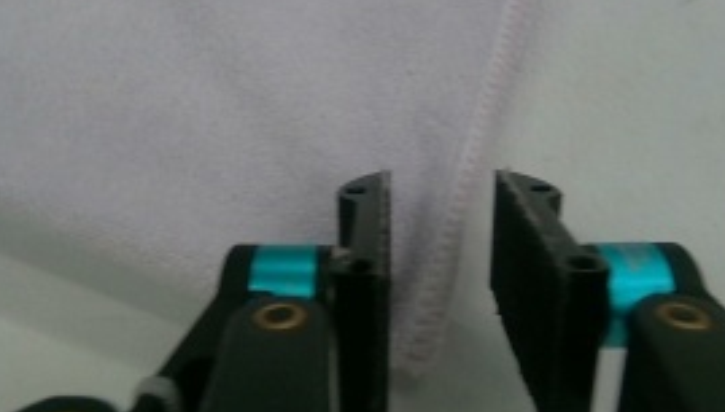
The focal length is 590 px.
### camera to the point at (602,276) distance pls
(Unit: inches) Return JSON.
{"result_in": 2.7}

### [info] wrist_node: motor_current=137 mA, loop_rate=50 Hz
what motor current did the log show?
137 mA

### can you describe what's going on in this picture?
a black gripper with shiny teal parts reaches in from the bottom, its two jaws apart. below it, a pale lilac-grey cloth with a stitched edge lies on a plain whitish surface. the picture is a bit blurry.

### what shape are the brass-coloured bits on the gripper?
they're round, like little rings.

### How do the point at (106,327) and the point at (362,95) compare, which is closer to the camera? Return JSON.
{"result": "point at (106,327)"}

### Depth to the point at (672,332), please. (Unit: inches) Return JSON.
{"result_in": 2.5}

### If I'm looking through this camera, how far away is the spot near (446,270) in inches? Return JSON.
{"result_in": 3.9}

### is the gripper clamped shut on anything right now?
no, its jaws are open, with the edge of a pale cloth lying between or just below them.

